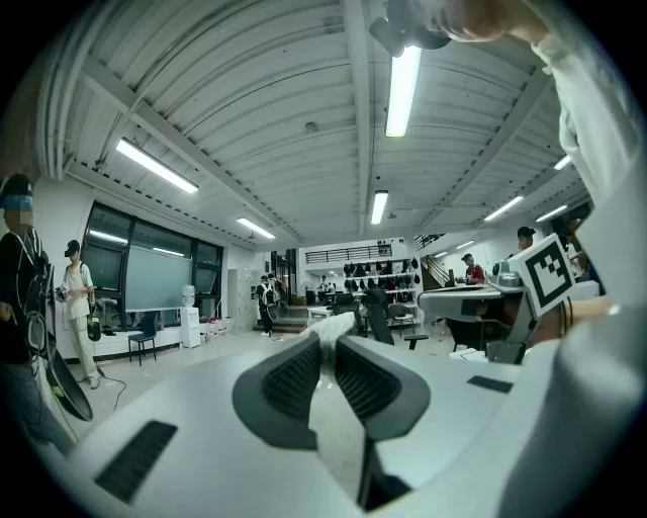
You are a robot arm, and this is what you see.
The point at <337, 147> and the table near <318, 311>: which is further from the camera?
The table near <318, 311>
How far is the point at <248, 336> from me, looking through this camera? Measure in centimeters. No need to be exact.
351 centimeters
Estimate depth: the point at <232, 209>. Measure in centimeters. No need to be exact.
287 centimeters
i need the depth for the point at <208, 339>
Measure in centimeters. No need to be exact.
277 centimeters
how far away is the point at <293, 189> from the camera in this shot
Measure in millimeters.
2444 millimeters
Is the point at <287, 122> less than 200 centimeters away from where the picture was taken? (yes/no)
Yes
